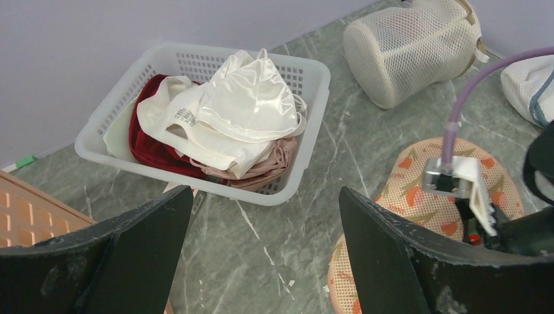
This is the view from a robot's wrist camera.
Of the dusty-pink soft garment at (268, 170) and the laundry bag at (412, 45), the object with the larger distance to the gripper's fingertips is the laundry bag.
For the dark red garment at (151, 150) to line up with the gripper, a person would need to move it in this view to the right.
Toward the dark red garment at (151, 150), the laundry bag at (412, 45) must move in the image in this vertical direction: down.
